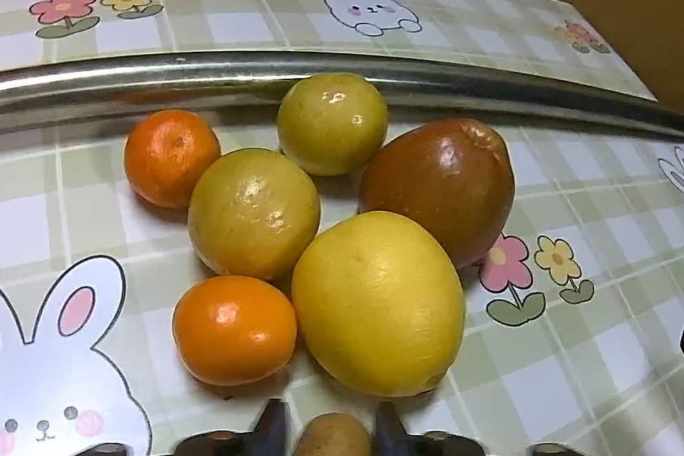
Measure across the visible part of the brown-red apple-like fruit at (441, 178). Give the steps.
Real size ≈ 5.4 cm
Opposite edges: (384, 145), (507, 216)
Apparent size = √((507 − 384)² + (216 − 145)²) = 142 px
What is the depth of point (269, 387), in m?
0.175
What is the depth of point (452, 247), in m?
0.183
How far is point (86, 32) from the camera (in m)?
0.235
